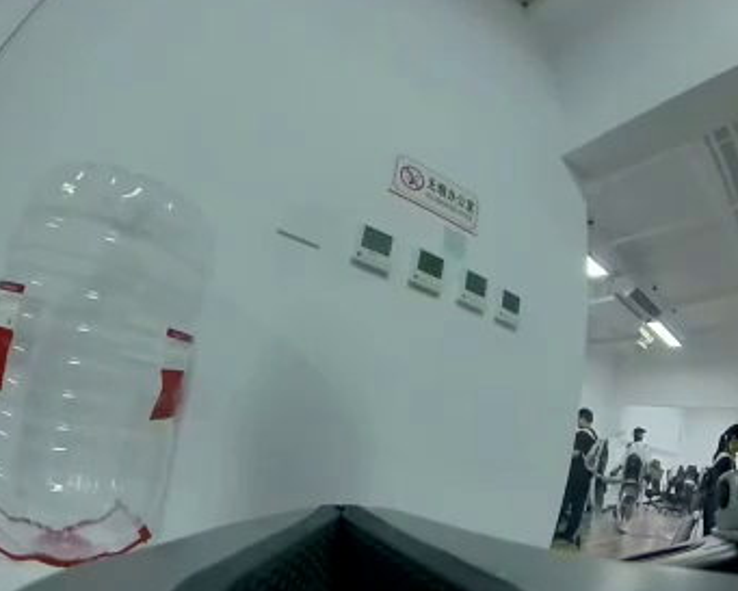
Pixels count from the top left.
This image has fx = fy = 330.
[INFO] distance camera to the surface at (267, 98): 647 millimetres
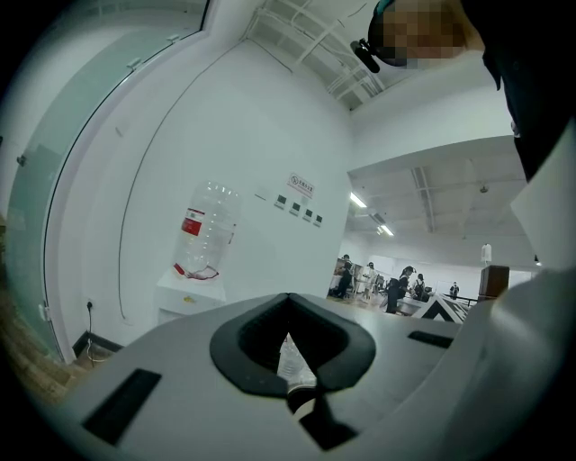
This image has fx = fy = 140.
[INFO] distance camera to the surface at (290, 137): 1013 millimetres
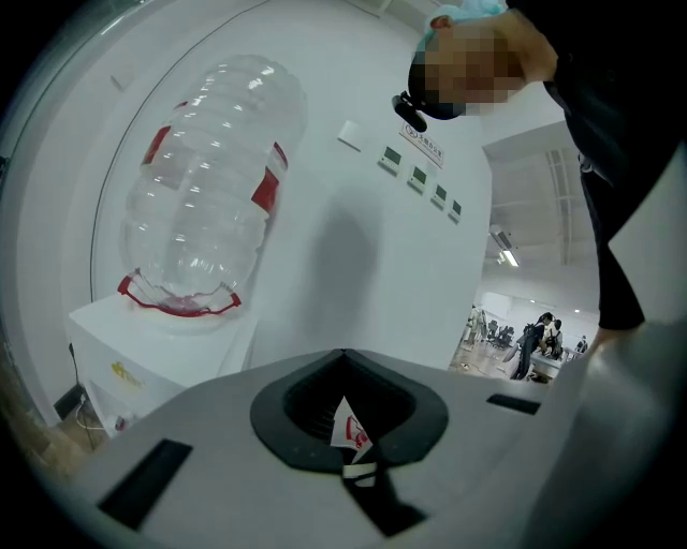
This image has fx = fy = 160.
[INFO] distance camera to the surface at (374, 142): 462 millimetres
